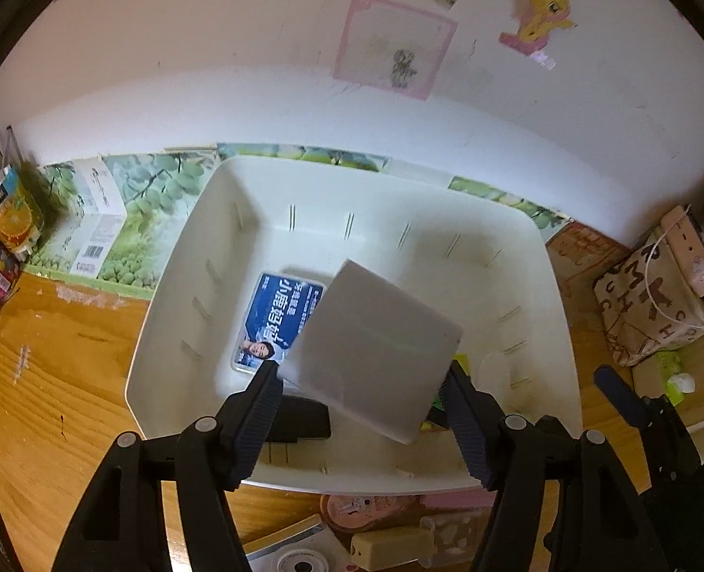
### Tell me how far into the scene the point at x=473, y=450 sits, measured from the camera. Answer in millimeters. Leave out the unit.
73

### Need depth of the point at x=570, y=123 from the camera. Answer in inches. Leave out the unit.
7

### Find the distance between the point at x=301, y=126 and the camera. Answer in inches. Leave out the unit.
8

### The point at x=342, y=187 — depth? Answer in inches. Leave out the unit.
10

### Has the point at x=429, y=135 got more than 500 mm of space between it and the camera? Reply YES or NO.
NO

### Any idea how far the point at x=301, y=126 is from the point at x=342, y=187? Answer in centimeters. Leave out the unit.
7

